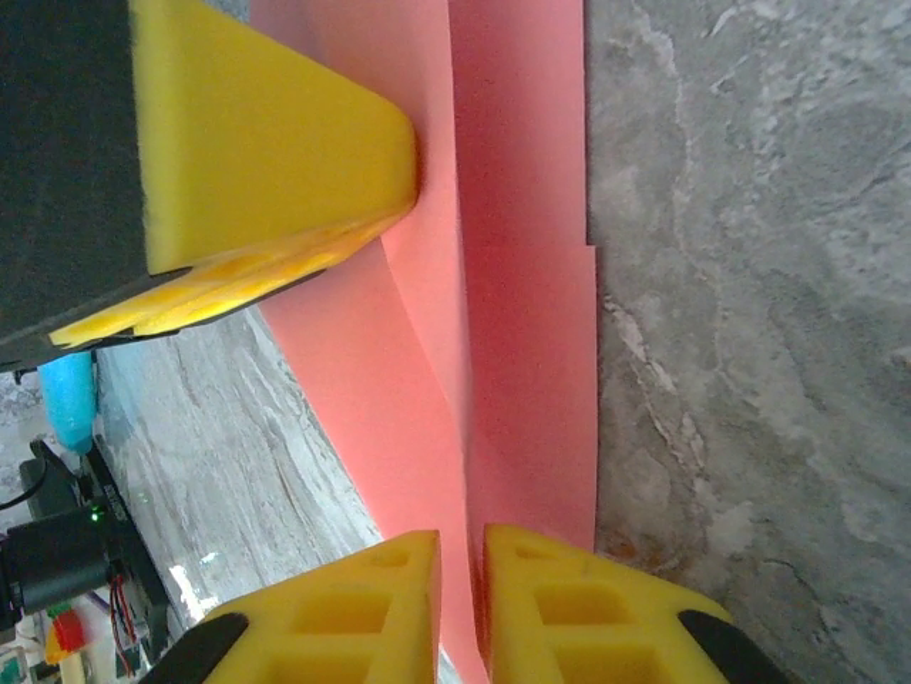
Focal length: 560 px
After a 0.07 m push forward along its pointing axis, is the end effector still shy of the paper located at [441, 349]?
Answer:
no
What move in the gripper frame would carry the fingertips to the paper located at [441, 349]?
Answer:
left 0.004 m, then up 0.022 m, then forward 0.034 m
